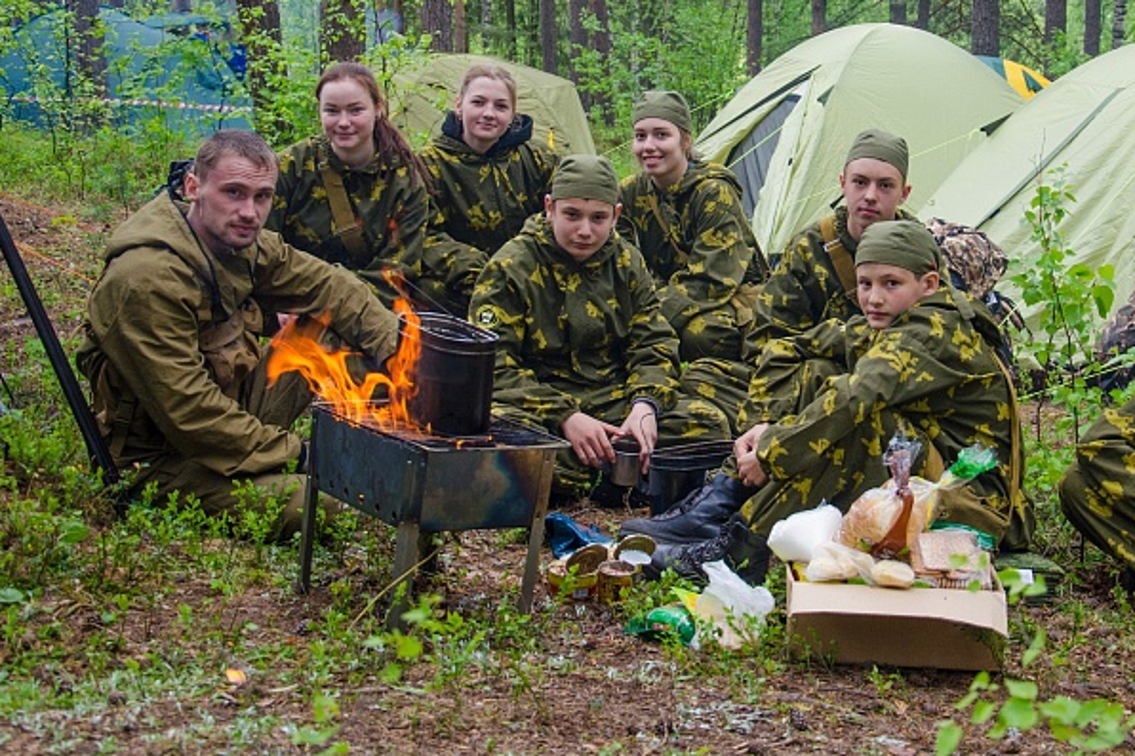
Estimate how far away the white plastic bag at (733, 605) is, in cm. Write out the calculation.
Edge pixels: (723, 560), (723, 648)
Real size ≈ 26.4 cm
Size in pixels = 648 - 560 = 88 px
Focal length ≈ 1350 px
Depth = focal length * real size / size in pixels = 1350 * 26.4 / 88 = 405.0 cm
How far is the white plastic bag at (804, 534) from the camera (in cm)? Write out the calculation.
Edge pixels: (774, 556), (837, 508)
Real size ≈ 23.4 cm
Size in pixels = sqrt((837 - 774)^2 + (556 - 508)^2) = 79 px
Depth = focal length * real size / size in pixels = 1350 * 23.4 / 79 = 399.9 cm
